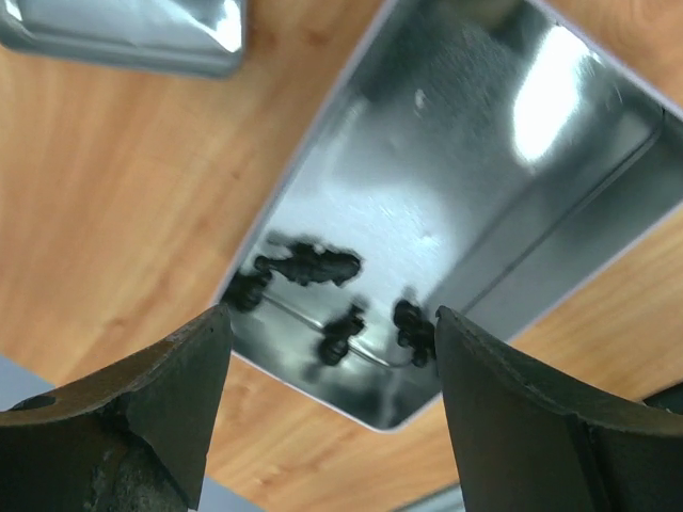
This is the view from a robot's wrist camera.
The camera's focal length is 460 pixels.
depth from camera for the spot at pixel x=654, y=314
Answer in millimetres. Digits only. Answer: 229
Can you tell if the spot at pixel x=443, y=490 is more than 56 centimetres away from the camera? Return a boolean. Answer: False
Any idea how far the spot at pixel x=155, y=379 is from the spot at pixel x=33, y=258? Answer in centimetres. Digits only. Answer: 25.9
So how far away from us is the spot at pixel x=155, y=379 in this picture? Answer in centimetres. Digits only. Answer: 8.6
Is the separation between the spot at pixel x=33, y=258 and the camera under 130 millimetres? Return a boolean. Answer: False
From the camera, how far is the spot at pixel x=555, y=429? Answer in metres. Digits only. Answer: 0.069
